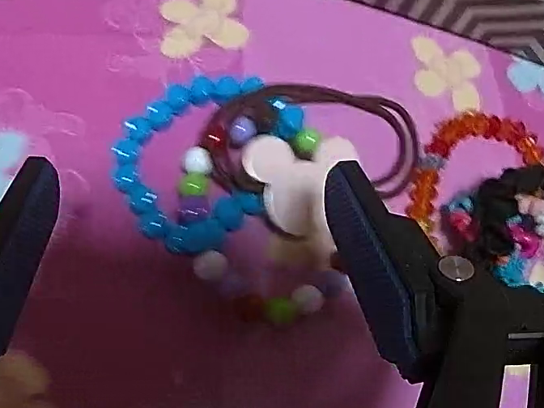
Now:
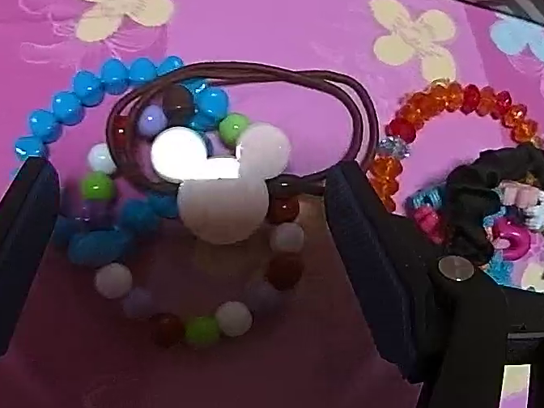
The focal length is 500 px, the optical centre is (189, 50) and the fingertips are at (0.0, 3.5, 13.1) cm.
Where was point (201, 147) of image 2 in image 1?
[288, 153]
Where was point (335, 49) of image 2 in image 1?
[384, 79]
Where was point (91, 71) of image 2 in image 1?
[182, 85]
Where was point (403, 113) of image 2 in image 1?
[439, 135]
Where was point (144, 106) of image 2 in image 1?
[235, 117]
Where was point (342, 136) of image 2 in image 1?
[391, 151]
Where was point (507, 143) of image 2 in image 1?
[521, 164]
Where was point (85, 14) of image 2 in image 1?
[168, 32]
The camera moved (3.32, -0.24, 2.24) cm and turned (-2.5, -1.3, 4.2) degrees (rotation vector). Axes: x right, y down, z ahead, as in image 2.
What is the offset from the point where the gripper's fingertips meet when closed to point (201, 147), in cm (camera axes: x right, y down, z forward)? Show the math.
Same point in image 1: (288, 153)
Lens distortion: small
Corrected for the turn = (288, 153) rotated by (2.5, 1.3, -4.2) degrees = (306, 123)
Shift in x = 306 - 201 = 105 px
Pixels from centre = 306 - 189 = 117 px
Depth = (focal length * move right - pixels from centre * move ahead) / shift = (500 * 3.32 - 117 * 2.24) / 105 = (1660 - 262.08) / 105 = 1397.92 / 105 = 13.3 cm
Right of the camera = (x - centre x) * depth / focal length = (201 - 189) * 13.3 / 500 = 0.3 cm
Down from the camera = (y - centre y) * depth / focal length = (147 - 50) * 13.3 / 500 = 2.6 cm
From the fingertips = (right, down, depth) - fingertips = (0.3, 2.6, 13.3) - (0.0, 3.5, 13.1) = (0.3, -0.9, 0.2) cm
If I closed now, would that point be between the fingertips? yes
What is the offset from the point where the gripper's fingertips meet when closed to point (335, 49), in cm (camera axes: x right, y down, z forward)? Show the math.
Same point in image 1: (384, 79)
Lens distortion: too large to triangulate
Depth ~ 16.8 cm
Right of the camera = (x - centre x) * depth / focal length = (335 - 189) * 16.8 / 500 = 4.9 cm
Down from the camera = (y - centre y) * depth / focal length = (49 - 50) * 16.8 / 500 = 0.0 cm
From the fingertips = (right, down, depth) - fingertips = (4.9, 0.0, 16.8) - (0.0, 3.5, 13.1) = (4.9, -3.5, 3.7) cm
If I closed now, would that point be between the fingertips? no
